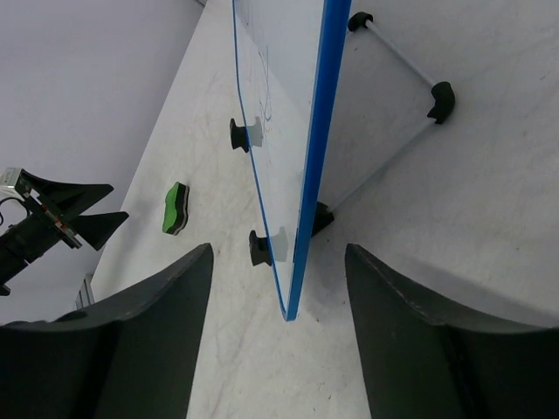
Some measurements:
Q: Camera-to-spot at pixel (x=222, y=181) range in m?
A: 0.408
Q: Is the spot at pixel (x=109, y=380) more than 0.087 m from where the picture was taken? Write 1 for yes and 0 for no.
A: 0
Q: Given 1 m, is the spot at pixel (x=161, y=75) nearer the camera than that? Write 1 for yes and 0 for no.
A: 1
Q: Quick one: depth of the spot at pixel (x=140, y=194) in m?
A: 0.677
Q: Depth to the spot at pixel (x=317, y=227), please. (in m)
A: 0.251
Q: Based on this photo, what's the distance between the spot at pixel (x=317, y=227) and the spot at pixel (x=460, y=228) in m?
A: 0.101
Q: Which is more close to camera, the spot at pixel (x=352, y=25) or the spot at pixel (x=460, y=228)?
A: spot at pixel (x=460, y=228)
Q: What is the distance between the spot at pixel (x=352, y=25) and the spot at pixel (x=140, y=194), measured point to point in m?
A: 0.527
